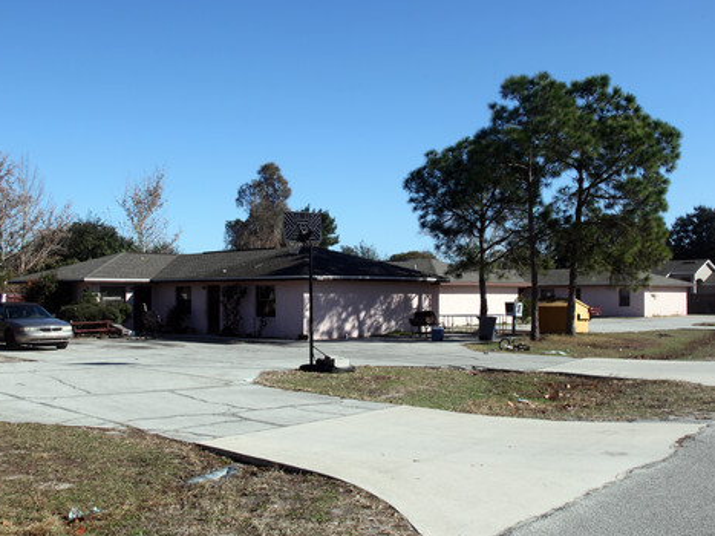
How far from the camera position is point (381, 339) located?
96.7ft

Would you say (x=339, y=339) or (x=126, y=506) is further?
(x=339, y=339)

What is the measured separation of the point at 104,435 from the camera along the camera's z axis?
8731 mm

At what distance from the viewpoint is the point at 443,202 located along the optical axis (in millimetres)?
33061

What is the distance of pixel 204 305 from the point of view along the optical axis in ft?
104

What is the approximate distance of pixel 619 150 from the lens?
94.0 ft

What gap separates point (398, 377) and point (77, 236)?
4351cm

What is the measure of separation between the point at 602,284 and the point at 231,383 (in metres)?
47.9

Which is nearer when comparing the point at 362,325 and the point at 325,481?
the point at 325,481

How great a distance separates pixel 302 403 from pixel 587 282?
1950 inches

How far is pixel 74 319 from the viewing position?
93.4ft

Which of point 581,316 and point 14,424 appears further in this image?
point 581,316

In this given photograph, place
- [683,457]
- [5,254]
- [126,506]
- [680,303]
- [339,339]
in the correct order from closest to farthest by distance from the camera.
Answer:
1. [126,506]
2. [683,457]
3. [339,339]
4. [5,254]
5. [680,303]

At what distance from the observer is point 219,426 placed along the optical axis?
31.1 ft

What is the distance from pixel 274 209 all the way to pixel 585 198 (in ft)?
148

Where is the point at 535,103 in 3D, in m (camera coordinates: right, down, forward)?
(6.82, -6.34, 28.10)

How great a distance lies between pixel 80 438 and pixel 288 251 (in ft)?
82.1

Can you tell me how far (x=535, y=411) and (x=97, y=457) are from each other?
23.5ft

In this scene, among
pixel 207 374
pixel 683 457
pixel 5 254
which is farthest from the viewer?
pixel 5 254

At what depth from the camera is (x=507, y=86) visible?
28614 millimetres

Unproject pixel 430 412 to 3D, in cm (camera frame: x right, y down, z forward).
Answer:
(112, 221, 1106)

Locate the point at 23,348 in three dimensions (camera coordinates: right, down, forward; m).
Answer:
(-10.55, 2.54, 22.41)

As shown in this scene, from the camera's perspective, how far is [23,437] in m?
8.42
